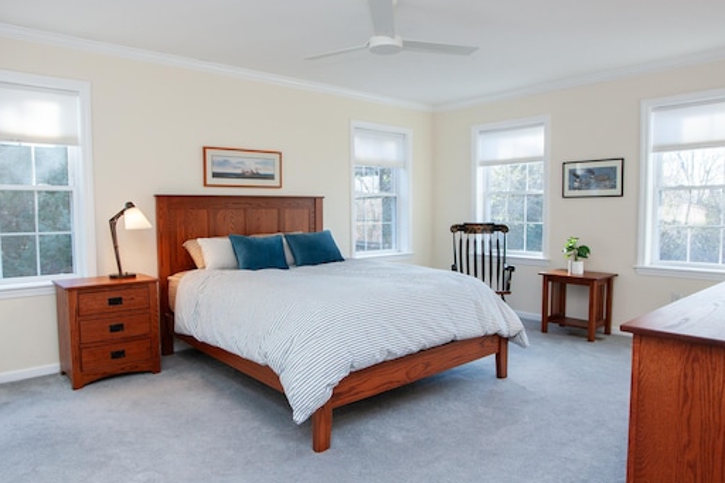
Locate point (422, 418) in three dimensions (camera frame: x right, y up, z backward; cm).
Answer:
(35, -103, -293)

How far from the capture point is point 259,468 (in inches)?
92.5

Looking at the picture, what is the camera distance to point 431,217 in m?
6.53

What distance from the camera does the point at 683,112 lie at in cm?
452

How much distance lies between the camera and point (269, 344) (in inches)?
106

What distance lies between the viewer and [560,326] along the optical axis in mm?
5224

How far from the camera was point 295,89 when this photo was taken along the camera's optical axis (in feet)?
16.7

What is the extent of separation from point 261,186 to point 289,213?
38 centimetres

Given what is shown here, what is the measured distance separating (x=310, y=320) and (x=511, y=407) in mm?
1418

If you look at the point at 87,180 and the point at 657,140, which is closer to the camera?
the point at 87,180

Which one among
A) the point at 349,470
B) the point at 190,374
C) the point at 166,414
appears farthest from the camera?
the point at 190,374

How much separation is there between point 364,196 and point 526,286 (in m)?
2.07

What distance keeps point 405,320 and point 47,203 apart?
2.84m

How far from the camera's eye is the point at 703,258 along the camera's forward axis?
449 cm

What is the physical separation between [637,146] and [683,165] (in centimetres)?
40

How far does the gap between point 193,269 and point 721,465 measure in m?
3.80

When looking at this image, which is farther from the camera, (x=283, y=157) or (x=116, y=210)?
(x=283, y=157)

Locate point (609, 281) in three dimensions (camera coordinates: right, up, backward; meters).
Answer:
(2.34, -0.38, -4.88)

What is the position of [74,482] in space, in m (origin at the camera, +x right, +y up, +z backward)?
(-1.29, -1.08, -2.20)

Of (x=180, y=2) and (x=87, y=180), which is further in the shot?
(x=87, y=180)

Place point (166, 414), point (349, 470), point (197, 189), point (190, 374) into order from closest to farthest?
point (349, 470)
point (166, 414)
point (190, 374)
point (197, 189)

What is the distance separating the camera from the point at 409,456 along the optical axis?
247cm

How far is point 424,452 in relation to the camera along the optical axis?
2.51m
